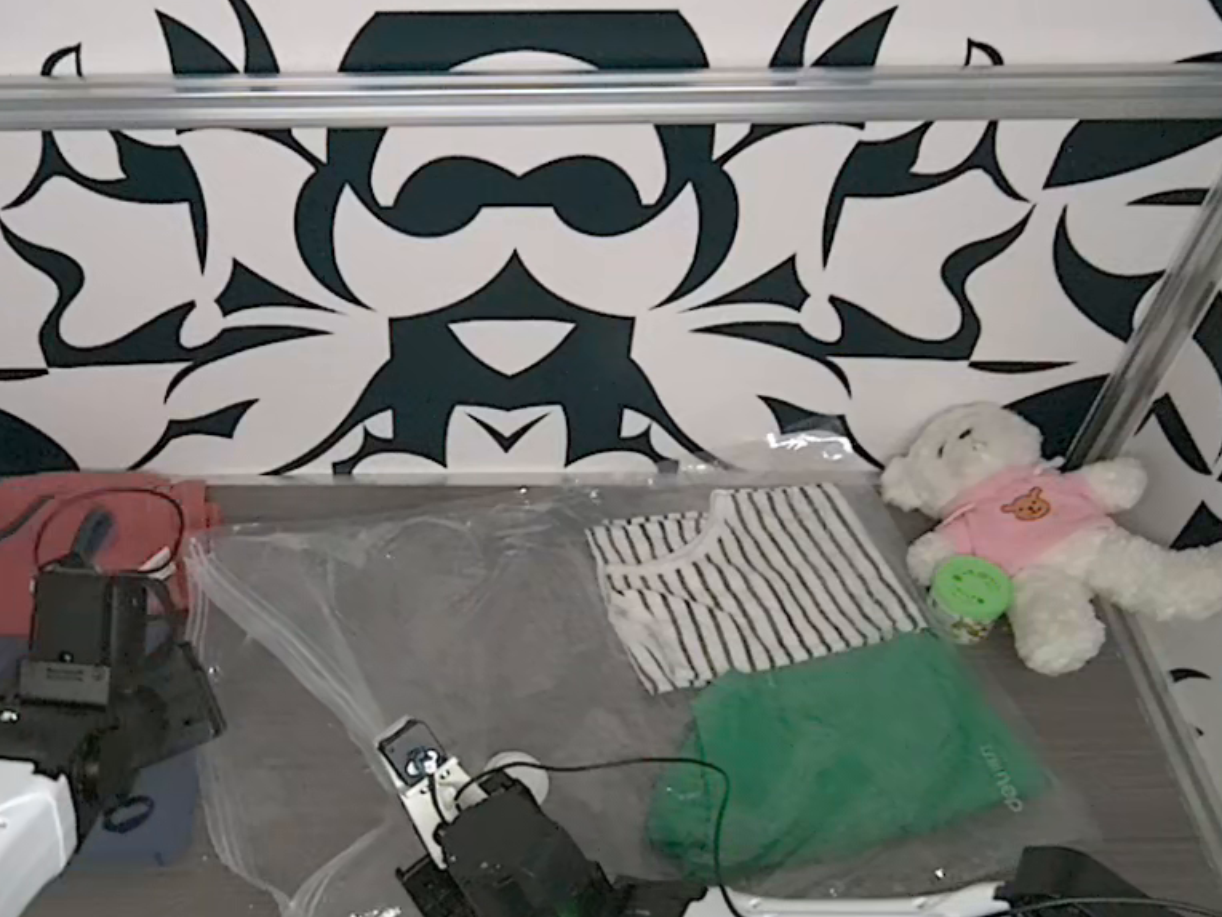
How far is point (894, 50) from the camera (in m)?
0.926
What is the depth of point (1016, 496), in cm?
110.6
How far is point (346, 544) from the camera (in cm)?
109.3
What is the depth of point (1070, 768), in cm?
100.4
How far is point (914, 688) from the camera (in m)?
1.054
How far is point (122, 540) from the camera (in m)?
1.145
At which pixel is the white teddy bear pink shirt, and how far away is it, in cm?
(994, 492), 111.7 cm
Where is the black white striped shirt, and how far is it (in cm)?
(742, 581), 112.8 cm
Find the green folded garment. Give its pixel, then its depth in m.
(896, 746), 1.007 m
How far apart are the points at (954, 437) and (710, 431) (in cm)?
22.9
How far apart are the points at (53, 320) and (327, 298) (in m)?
0.255
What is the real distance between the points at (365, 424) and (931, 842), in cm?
64.8
